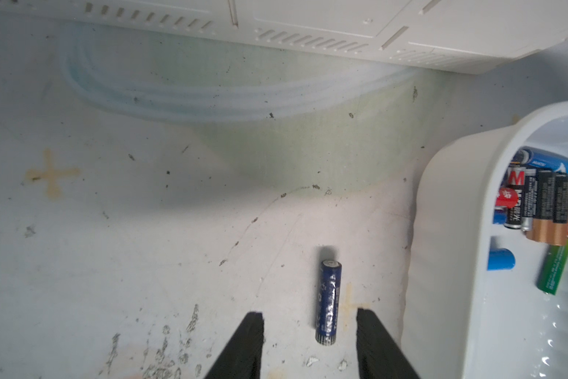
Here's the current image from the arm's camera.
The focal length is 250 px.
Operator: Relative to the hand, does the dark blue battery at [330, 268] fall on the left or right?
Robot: right
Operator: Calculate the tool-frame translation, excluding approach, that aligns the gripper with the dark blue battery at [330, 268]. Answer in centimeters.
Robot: right: 1.2 / down: 2.9
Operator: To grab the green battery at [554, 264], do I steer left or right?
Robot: right
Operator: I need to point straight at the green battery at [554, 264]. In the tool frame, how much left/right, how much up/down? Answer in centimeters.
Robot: right: 18.6 / down: 5.3
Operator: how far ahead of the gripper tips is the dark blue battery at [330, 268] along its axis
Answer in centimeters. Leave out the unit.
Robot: 4.7
